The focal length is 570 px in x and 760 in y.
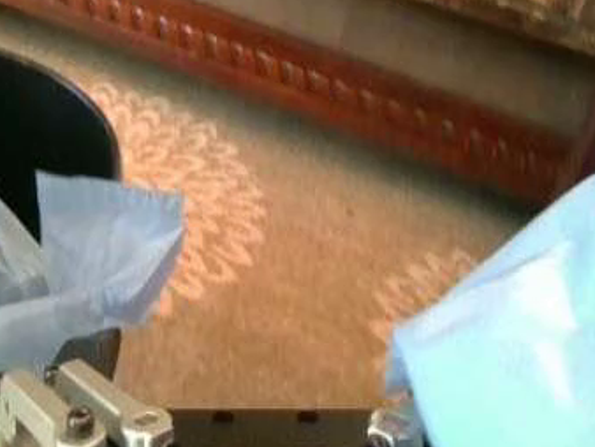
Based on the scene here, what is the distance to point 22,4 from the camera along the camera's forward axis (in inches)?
33.53

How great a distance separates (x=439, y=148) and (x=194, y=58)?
38.1 cm

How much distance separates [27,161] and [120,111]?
1.748 feet

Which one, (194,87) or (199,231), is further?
(194,87)

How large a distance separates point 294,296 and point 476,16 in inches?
13.67

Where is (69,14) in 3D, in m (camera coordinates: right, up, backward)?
(-0.361, 0.247, -0.852)

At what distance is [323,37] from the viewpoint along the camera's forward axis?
2.762ft

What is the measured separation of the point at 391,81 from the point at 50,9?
0.538 m

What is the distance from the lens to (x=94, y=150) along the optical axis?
0.359m

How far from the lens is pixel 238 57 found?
2.790 ft

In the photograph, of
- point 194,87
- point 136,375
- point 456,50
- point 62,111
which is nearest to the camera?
point 62,111

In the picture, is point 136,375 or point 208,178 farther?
point 208,178

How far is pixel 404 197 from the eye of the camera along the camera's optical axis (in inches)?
38.04

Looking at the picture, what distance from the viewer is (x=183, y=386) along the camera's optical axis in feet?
1.889

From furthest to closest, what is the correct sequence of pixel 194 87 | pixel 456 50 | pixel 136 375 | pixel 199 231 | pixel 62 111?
pixel 194 87 > pixel 456 50 > pixel 199 231 > pixel 136 375 > pixel 62 111

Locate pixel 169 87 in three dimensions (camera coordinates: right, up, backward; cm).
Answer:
(-23.0, 18.4, -100.0)

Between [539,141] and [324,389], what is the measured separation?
0.461 m

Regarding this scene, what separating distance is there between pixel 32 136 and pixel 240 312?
1.110ft

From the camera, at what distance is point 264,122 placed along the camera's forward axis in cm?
100.8

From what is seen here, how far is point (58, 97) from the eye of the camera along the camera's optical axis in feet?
1.200

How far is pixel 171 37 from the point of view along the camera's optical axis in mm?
847

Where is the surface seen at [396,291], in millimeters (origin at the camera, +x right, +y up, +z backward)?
(127, -65, -788)

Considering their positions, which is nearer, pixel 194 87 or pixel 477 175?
pixel 477 175
